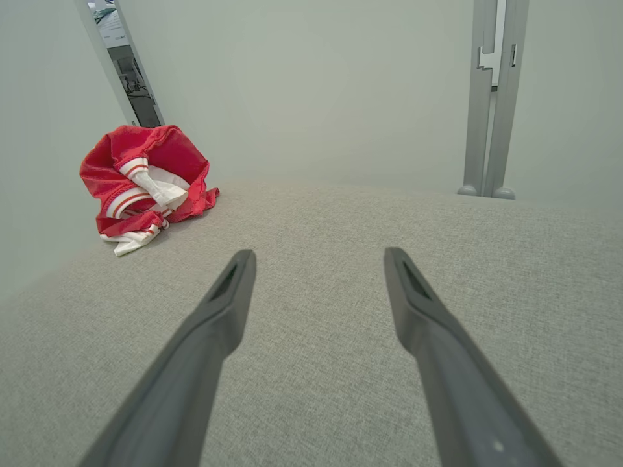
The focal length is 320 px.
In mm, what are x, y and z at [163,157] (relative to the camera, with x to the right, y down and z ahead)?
(-213, -109, 453)

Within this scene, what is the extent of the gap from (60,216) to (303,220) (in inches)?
27.68

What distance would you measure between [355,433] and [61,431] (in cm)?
21.7

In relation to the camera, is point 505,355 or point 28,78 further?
point 28,78

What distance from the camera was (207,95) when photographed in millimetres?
931

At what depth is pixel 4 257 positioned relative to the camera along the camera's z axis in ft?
2.235

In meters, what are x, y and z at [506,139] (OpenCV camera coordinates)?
(0.371, -0.180, 0.605)

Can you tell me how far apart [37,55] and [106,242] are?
53.6 centimetres

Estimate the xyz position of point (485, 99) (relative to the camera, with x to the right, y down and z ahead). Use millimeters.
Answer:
(323, -249, 589)

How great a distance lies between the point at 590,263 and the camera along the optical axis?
253 millimetres

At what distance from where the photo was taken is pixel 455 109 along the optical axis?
62.3cm

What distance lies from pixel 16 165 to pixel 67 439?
2.359 feet

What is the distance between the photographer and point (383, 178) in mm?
778

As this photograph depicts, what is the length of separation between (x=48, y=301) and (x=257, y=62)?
68.8cm

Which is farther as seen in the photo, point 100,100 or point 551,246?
point 100,100

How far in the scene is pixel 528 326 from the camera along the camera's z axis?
21.2cm

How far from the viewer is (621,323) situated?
202 millimetres

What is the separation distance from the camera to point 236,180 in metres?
0.600

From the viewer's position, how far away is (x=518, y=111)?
1.869 feet

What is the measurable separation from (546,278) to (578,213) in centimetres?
14.5

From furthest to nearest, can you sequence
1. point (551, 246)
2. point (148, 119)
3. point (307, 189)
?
point (148, 119) > point (307, 189) > point (551, 246)

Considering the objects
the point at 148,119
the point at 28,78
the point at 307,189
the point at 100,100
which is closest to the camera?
the point at 307,189
